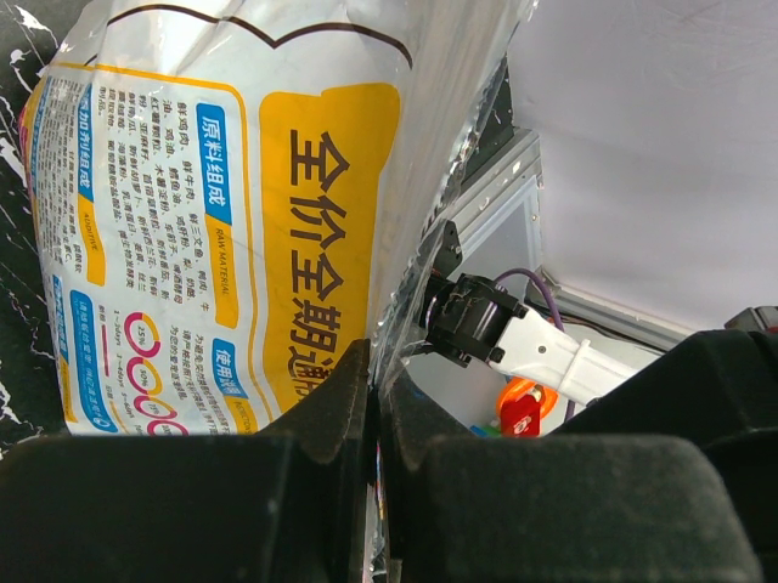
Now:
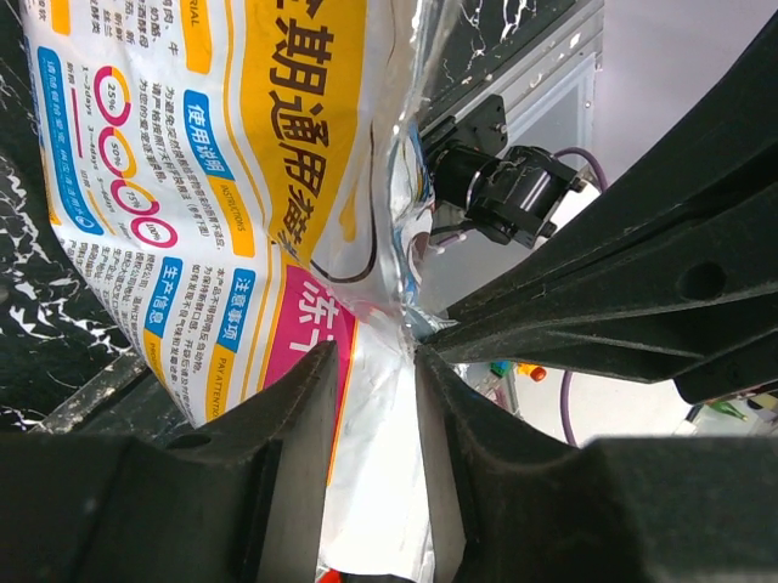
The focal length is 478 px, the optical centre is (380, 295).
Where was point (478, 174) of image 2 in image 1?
[435, 299]
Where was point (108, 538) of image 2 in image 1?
on the gripper
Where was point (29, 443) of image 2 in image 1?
on the gripper
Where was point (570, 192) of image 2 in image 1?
[514, 319]
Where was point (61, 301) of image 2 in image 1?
hidden
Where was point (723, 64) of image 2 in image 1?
[645, 191]
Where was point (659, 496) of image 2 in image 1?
on the gripper
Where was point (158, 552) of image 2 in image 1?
on the gripper
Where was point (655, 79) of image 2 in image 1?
[590, 198]
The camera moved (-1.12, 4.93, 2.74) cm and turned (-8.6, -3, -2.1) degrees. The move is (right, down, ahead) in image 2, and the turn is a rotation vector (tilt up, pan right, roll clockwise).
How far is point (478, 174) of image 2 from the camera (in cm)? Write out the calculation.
Same point in image 1: (435, 299)
Lens distortion: small
With the camera's turn undone = (435, 299) rotated by (8.6, 3, 2.1) degrees = (462, 229)
Shift in y = 229 - 174 = 55 px
Pixels from centre = 229 - 295 = -66 px
Depth = (focal length * move down - pixels from centre * move ahead) / shift = (478 * 4.93 - (-66) * 2.74) / 55 = (2356.54 - (-180.84)) / 55 = 2537.38 / 55 = 46.1 cm
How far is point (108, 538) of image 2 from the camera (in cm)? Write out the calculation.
Same point in image 1: it moves with the camera, so can't triangulate
Estimated depth ≈ 3.5 cm
